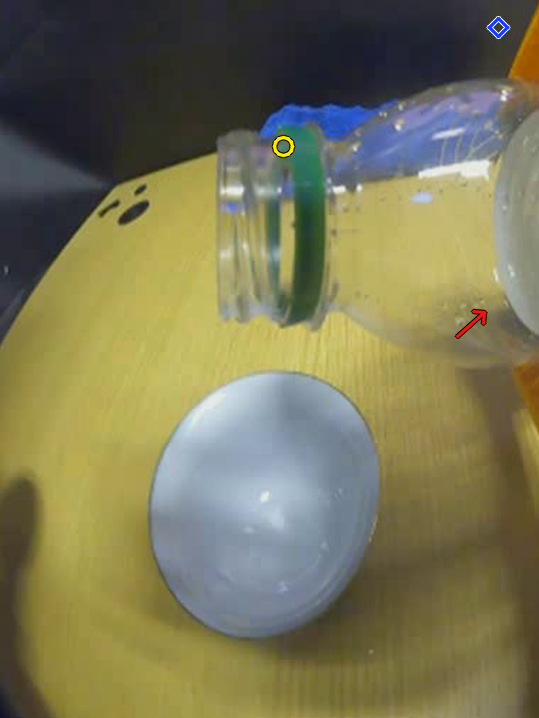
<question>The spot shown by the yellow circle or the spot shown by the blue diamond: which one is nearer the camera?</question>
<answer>the spot shown by the yellow circle</answer>
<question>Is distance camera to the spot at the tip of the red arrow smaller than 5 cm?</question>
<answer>no</answer>
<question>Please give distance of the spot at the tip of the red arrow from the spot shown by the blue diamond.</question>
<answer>42.9 cm</answer>
